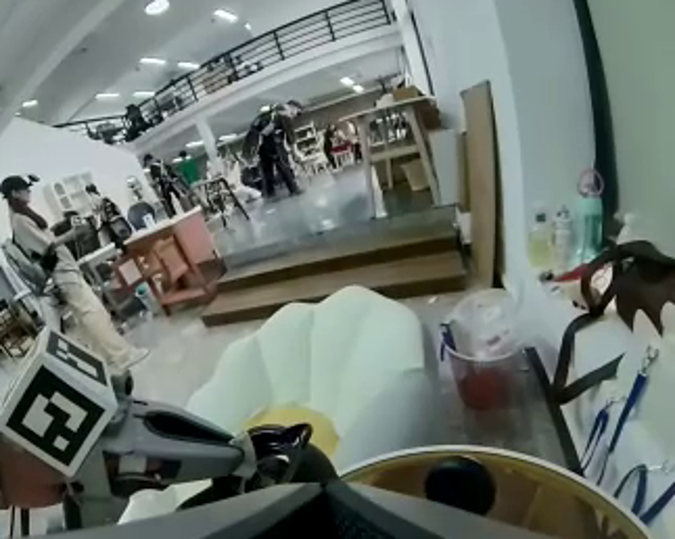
1. How far is point (x=548, y=389) from me, looking through this camera (mm)?
899
2. Between point (x=527, y=496) and point (x=350, y=370), what's the distance (mm)?
538
3. Identify the one closer to the camera: point (x=212, y=429) or point (x=542, y=278).
point (x=212, y=429)
